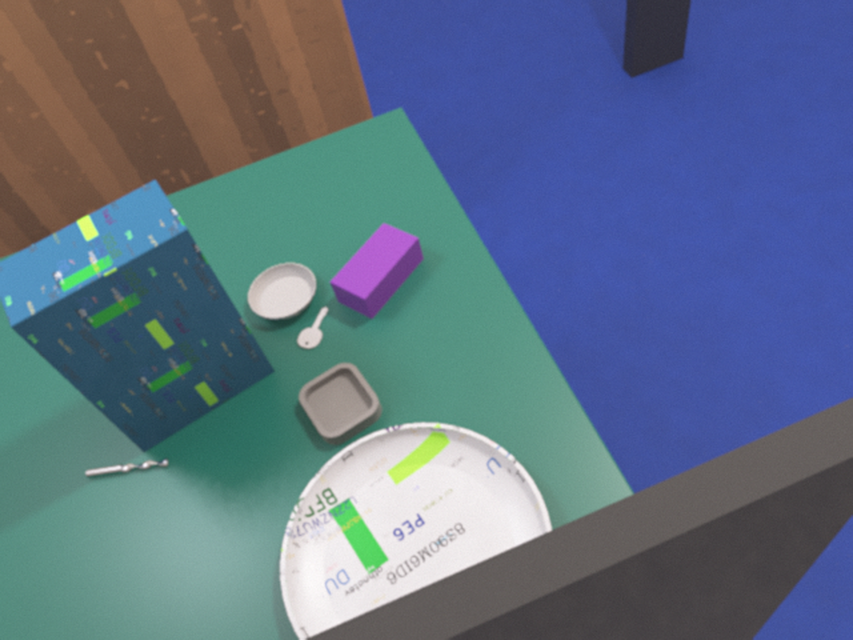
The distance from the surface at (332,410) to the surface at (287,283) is 19.0 cm.
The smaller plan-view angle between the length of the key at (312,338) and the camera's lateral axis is 70°.
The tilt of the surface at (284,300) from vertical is 90°.
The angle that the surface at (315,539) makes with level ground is 23°.
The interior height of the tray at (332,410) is 1.1 cm.
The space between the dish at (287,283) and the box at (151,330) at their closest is 1.6 cm.
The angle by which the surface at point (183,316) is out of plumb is 0°.
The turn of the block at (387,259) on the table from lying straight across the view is 54°.
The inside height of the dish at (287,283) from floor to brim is 1.4 cm.
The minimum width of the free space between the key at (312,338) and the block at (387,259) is 1.4 cm.
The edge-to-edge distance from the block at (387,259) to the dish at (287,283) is 2.4 cm.
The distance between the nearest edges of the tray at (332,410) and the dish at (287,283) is 9.2 cm.
